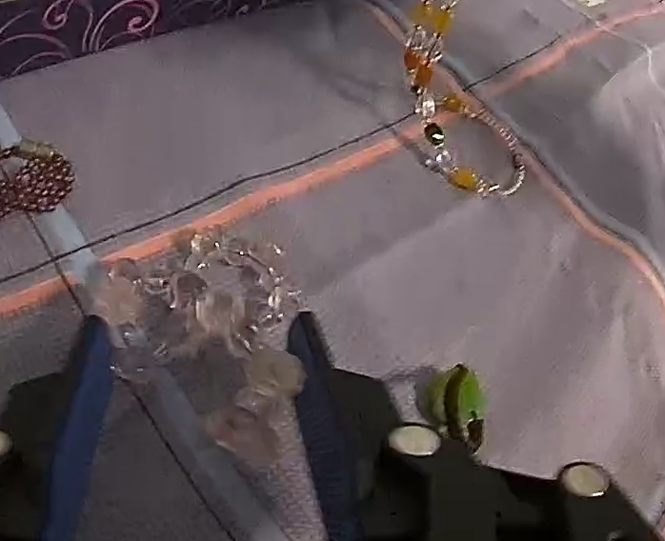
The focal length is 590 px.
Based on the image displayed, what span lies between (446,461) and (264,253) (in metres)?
0.085

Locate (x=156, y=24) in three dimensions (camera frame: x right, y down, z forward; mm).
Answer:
(-56, -81, 175)

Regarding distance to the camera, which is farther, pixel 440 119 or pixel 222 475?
pixel 440 119

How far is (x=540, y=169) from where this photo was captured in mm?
217

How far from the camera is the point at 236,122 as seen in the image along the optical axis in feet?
0.569

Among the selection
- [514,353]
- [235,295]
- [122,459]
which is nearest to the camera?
[122,459]

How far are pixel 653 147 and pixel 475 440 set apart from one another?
20.2cm

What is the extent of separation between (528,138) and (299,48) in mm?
98

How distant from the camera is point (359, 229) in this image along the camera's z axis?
168mm

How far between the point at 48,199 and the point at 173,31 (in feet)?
0.276

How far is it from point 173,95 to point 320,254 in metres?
0.068

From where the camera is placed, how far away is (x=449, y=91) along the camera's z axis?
222 millimetres

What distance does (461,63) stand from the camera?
0.778 feet

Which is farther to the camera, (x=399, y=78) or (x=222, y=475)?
(x=399, y=78)

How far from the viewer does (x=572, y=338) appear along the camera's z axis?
17.5 centimetres

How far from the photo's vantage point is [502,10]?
0.923 feet

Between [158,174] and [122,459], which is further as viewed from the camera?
[158,174]

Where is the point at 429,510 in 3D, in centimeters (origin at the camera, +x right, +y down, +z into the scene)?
(1.4, 3.1, 7.2)

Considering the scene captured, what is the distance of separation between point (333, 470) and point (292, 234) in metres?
0.084

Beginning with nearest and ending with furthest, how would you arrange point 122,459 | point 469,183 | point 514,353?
point 122,459
point 514,353
point 469,183

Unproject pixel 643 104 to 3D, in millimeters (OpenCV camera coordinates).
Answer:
(177, -82, 284)

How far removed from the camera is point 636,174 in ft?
0.795

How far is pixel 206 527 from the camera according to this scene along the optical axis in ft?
0.368
